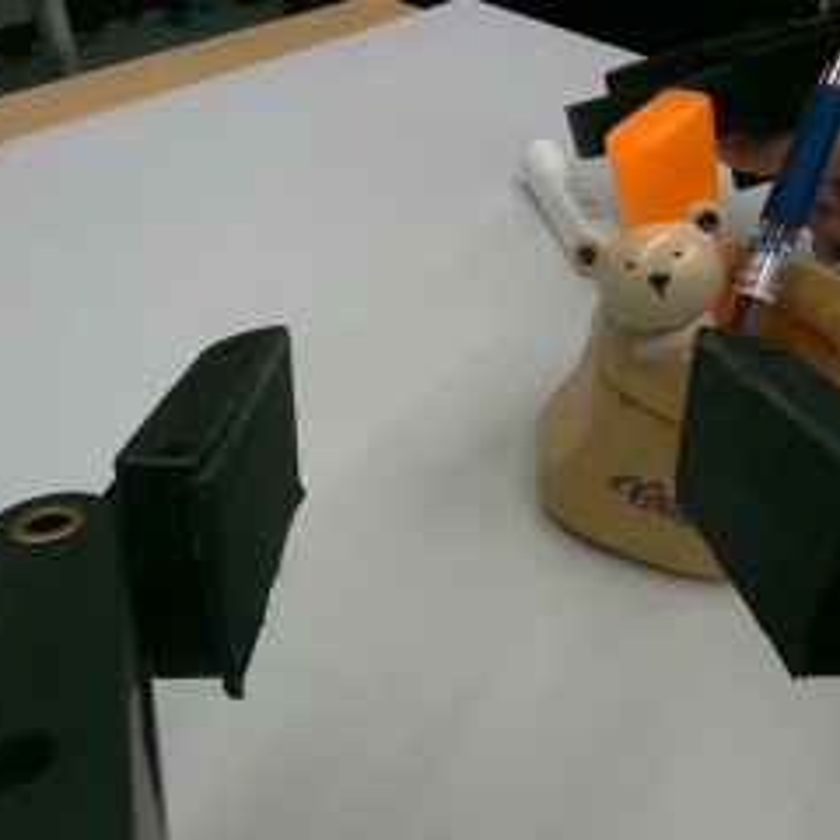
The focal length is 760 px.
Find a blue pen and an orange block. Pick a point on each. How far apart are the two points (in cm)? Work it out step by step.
Blue pen: at (827, 106), depth ≈ 20.1 cm
Orange block: at (663, 141), depth ≈ 17.5 cm
Gap across the image ≈ 5.6 cm
Depth gap = 20.1 - 17.5 = 2.6 cm
Distance = √(gap across the image² + depth gap²) = √(5.6² + 2.6²) = 6.2 cm
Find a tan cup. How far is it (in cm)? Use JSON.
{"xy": [614, 411], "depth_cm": 20.1}
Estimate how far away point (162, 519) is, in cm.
7.5
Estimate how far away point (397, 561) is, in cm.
22.5
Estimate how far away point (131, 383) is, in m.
0.268
